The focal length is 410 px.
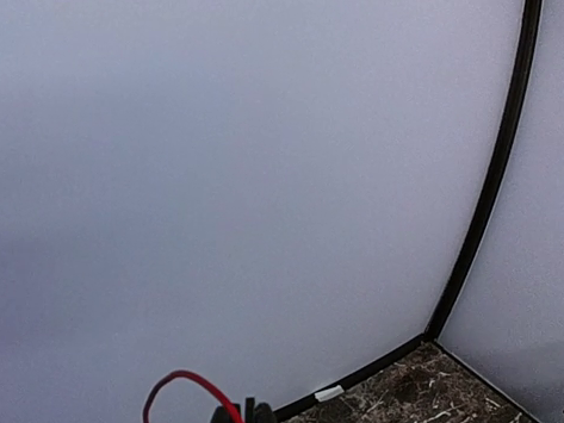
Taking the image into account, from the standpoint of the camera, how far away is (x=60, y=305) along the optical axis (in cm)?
36.0

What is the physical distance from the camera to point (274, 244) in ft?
1.66

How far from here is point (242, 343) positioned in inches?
21.85

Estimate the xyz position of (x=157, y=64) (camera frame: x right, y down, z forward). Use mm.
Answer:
(-104, -125, 321)

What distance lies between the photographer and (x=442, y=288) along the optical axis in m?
0.94

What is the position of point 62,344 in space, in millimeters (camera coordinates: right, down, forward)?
(-232, 146, 379)

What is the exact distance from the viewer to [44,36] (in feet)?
0.83

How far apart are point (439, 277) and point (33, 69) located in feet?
2.88

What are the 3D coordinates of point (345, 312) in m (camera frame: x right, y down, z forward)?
(0.110, 0.173, 0.685)

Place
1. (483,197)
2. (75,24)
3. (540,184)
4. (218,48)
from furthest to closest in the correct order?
1. (483,197)
2. (540,184)
3. (218,48)
4. (75,24)

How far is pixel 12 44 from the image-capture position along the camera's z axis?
0.24m

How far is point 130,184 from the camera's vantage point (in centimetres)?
35.5

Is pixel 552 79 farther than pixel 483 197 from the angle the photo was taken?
No

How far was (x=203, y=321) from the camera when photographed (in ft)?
1.60

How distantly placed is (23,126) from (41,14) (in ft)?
0.30

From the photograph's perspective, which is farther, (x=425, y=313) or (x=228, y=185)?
(x=425, y=313)

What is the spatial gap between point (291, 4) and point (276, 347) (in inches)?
18.74

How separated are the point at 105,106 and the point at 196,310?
0.27 metres

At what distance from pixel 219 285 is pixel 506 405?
0.72 metres

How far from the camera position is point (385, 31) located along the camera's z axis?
466 mm

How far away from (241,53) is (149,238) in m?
0.20

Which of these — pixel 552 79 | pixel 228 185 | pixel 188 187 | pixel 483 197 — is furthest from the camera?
pixel 483 197
